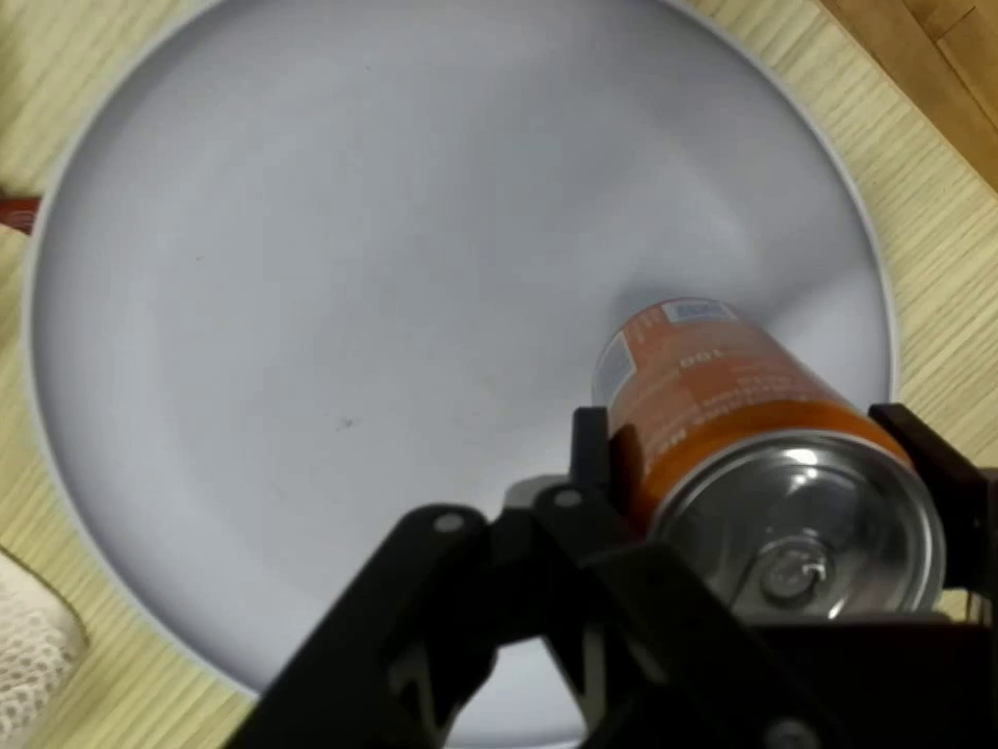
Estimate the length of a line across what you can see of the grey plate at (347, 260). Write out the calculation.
Physical size ≈ 24.5 cm
Opposite edges: (44, 436), (782, 93)
Apparent size = sqrt((782 - 44)^2 + (436 - 93)^2) = 814 px
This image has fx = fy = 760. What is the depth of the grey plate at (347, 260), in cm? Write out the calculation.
Depth = focal length * physical size / apparent size = 760 * 24.5 / 814 = 22.9 cm
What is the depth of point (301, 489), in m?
0.256
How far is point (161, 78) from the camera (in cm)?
20.8
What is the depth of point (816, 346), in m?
0.244
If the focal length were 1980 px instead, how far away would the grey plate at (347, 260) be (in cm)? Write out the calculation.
Depth = focal length * physical size / apparent size = 1980 * 24.5 / 814 = 59.6 cm
